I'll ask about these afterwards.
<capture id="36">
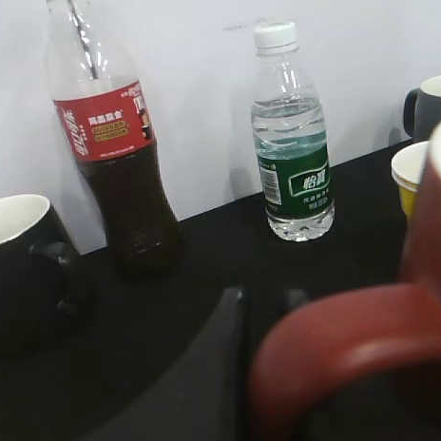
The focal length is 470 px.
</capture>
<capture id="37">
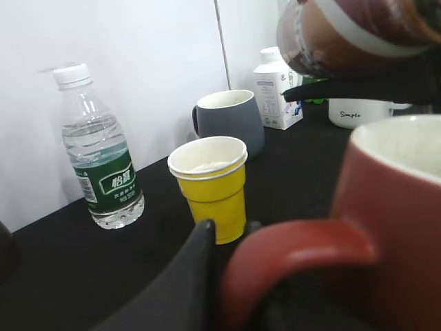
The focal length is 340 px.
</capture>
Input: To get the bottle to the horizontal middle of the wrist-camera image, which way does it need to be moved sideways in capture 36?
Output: Left
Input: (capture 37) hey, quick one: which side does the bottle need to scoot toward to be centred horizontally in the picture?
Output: Right
